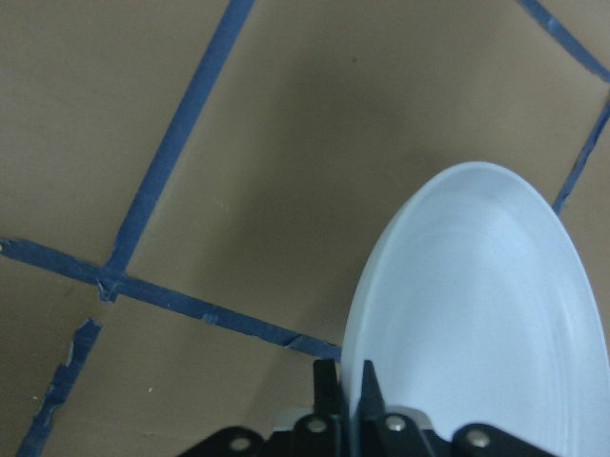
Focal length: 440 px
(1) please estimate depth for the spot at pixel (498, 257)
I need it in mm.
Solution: 221mm
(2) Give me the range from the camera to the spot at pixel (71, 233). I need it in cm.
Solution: 19.6cm
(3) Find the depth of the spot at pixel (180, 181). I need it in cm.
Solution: 20.9cm
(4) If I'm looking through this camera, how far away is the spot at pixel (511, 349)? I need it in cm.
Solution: 22.8cm
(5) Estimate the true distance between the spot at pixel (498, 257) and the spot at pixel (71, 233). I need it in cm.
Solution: 20.3cm
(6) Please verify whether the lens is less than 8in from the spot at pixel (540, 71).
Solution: Nope
